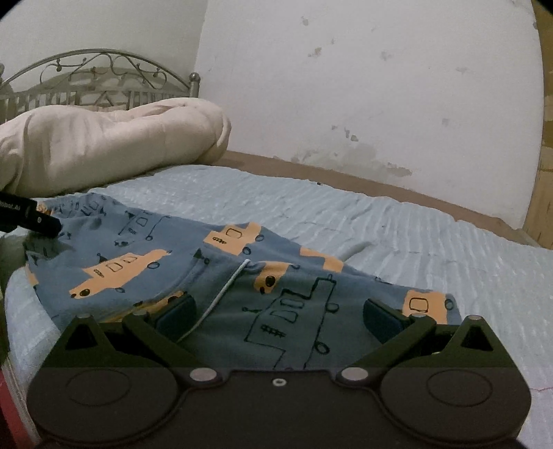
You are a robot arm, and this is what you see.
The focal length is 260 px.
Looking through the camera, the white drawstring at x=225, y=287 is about 166 millimetres away.
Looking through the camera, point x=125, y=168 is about 505 millimetres away.
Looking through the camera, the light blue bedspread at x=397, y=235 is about 360 millimetres away.
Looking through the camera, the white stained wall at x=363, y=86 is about 1173 millimetres away.
